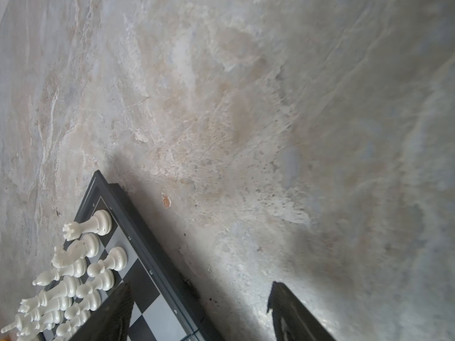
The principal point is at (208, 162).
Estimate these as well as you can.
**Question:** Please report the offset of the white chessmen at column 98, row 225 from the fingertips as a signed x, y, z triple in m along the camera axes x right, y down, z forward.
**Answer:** [-0.074, -0.020, 0.053]

